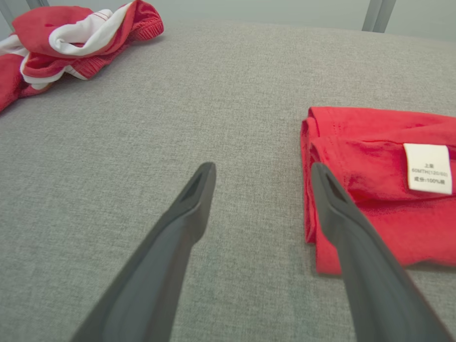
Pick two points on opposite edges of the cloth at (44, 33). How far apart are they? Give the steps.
Physical size ≈ 6.0 cm
Edge pixels: (34, 9), (62, 74)
Size in the image = √((62 − 34)² + (74 − 9)²) = 71 px
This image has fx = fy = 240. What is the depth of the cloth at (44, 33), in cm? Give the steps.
Distance from the camera = focal length × physical size ÷ size in the image = 240 × 6.0 ÷ 71 = 20.3 cm
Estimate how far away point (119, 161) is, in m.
0.17
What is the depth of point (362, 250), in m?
0.07
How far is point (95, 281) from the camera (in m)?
0.12
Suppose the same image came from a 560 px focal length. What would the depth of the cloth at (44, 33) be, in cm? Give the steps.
Distance from the camera = focal length × physical size ÷ size in the image = 560 × 6.0 ÷ 71 = 47.3 cm
